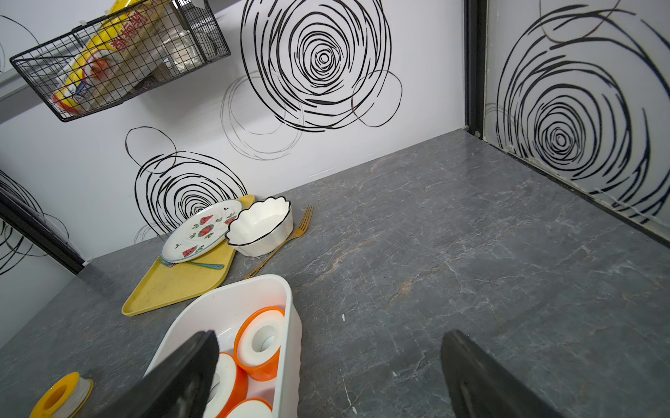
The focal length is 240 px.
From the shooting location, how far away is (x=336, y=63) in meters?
0.530

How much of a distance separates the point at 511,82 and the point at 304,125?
0.435 m

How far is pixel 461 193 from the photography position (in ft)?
1.325

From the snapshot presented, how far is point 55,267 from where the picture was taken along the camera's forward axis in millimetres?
673

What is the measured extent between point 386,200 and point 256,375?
32.9 centimetres

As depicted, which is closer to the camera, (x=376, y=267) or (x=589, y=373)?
(x=589, y=373)

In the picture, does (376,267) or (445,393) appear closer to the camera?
(445,393)

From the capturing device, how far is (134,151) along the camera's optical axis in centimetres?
59.3

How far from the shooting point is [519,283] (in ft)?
0.866

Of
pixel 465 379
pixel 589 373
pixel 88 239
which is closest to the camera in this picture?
pixel 465 379

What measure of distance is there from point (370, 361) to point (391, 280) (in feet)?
0.324

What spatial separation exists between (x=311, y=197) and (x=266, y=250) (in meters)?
0.171

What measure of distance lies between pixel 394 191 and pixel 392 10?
0.353 metres

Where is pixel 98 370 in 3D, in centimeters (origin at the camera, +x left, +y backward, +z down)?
(36.8, -35.8, 23.4)

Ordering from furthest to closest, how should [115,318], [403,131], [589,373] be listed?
[403,131] → [115,318] → [589,373]

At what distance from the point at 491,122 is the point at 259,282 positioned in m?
0.591

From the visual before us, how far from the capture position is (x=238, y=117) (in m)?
0.569

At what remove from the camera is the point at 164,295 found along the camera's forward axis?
0.446 meters

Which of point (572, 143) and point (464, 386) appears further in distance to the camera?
point (572, 143)

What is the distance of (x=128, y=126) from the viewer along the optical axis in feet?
1.853

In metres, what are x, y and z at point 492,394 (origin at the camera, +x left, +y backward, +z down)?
(-0.044, -0.069, 0.049)

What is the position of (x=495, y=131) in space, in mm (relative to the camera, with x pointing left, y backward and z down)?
(-366, -551, -166)

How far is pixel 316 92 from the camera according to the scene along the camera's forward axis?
0.555 metres
